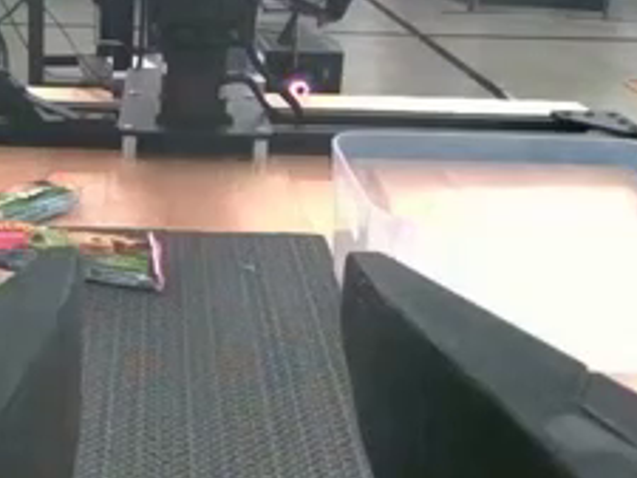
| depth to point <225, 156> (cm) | 75.2 |
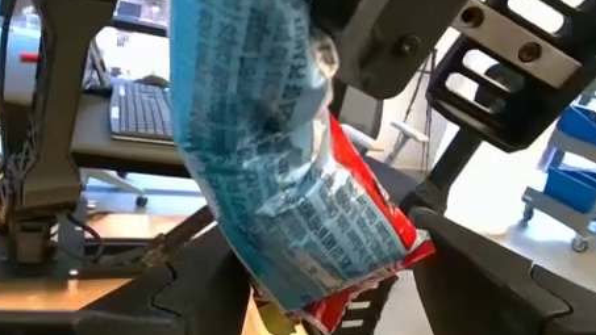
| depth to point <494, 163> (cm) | 316.4 |
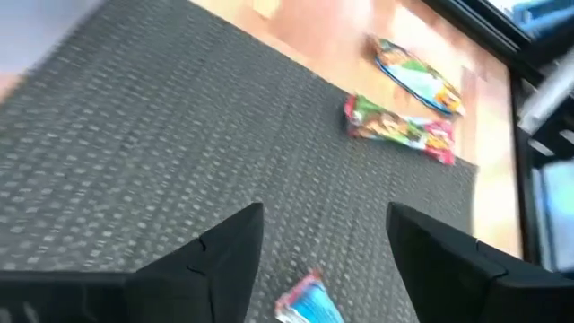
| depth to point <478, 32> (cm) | 40.1 |
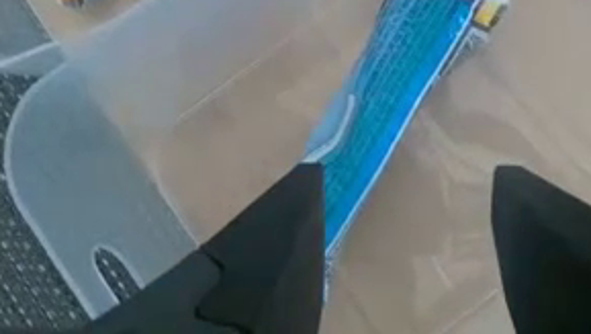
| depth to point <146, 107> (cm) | 25.6 |
